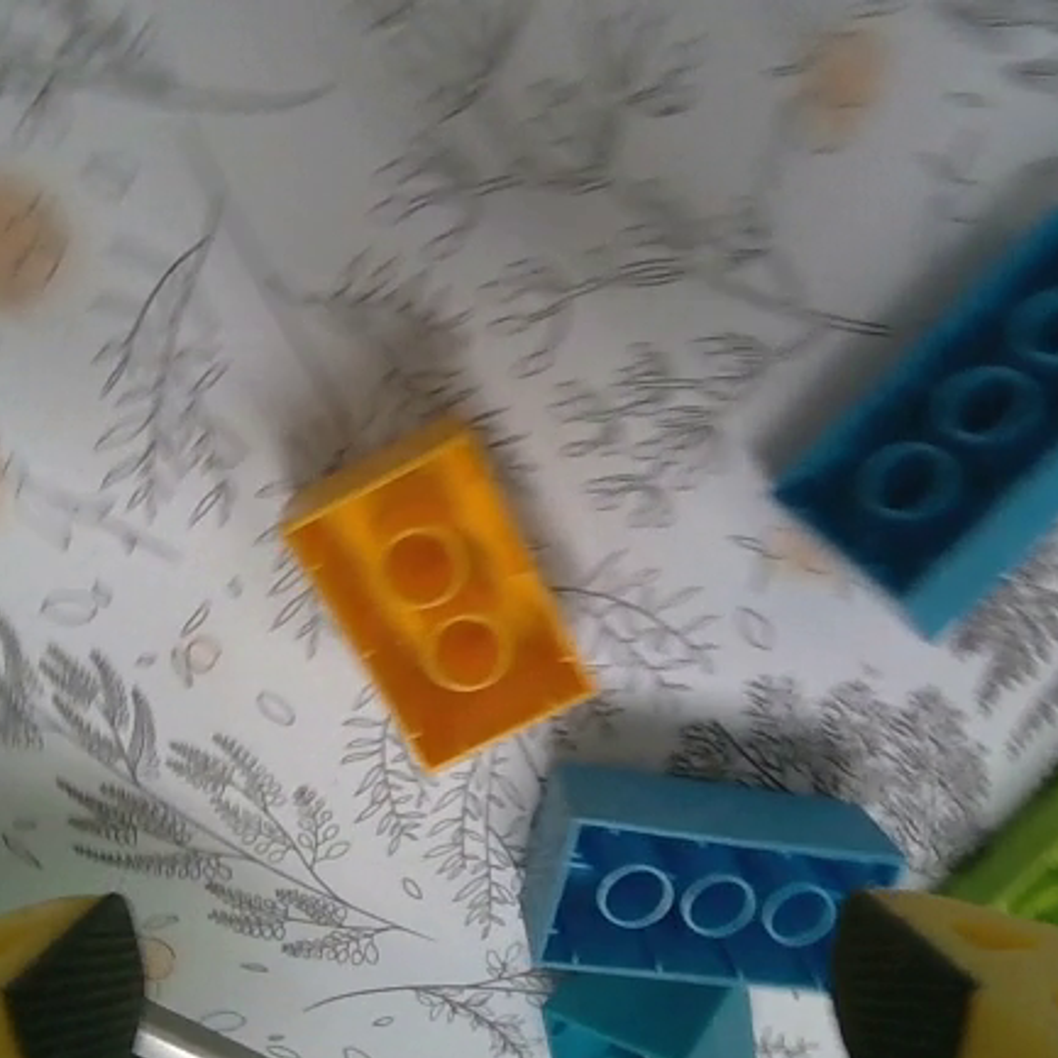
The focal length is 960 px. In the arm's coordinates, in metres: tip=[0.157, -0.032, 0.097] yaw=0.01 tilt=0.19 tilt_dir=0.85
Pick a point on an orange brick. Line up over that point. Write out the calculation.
Orange brick: at (436, 594)
Going straight down, the gripper lands at: (431, 686)
Offset right in the picture ≈ 0.001 m
Offset up in the picture ≈ 0.015 m
Picture right, in the arm's axes = (cos(yaw), sin(yaw)) = (cos(0.01), sin(0.01)) = (1.000, 0.010)
Picture up, in the arm's axes = (-sin(yaw), cos(yaw)) = (-0.010, 1.000)
Move = offset right · picture right + offset up · picture up = 0.001 · (1.000, 0.010) + 0.015 · (-0.010, 1.000) = (0.001, 0.015) m
Goal = tip + move = (0.157, -0.032) + (0.001, 0.015) = (0.158, -0.017) m
Length of the move = √(0.001² + 0.015²) = 0.015 m
Already lined up (within 0.02 m)? 0.015 < 0.02, so yes
